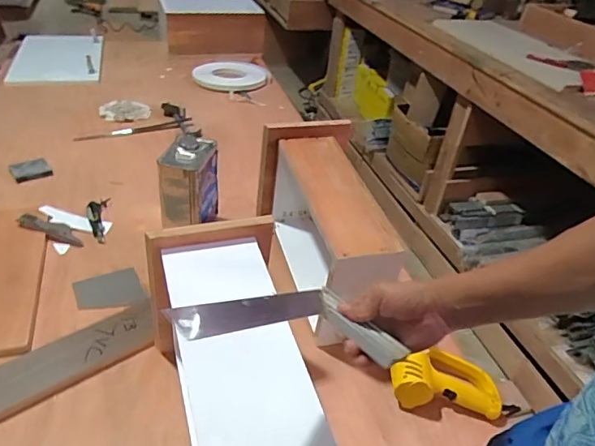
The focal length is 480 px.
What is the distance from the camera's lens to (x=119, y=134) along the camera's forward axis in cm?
169.7

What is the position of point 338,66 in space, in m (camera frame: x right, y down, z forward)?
(0.215, -0.838, 2.608)

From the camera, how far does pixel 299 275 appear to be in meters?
1.37

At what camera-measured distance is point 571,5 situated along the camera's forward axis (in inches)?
67.25

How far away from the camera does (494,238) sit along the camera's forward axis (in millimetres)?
1641

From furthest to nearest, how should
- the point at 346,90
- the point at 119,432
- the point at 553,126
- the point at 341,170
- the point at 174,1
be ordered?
the point at 346,90 → the point at 174,1 → the point at 553,126 → the point at 341,170 → the point at 119,432

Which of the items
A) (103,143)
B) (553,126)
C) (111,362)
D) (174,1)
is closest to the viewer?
(111,362)

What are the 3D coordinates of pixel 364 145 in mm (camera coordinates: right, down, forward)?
(303, -351, 2209)

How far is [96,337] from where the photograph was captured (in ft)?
3.11

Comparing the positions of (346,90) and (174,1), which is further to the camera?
(346,90)

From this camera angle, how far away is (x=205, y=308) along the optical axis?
0.47m

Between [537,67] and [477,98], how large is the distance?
175 mm

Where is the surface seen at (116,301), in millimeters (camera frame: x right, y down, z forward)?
(-413, 178, 1081)

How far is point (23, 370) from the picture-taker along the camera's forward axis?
0.87 m

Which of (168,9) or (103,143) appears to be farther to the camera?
(168,9)

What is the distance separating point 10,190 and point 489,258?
1464 millimetres

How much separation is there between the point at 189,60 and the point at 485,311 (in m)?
2.01

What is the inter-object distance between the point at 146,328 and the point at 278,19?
7.341ft

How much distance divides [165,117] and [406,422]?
134.6 centimetres

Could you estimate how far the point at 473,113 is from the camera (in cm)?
158.4

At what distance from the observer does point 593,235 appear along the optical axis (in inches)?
18.37

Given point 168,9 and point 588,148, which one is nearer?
point 588,148

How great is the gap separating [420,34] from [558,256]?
1404 mm
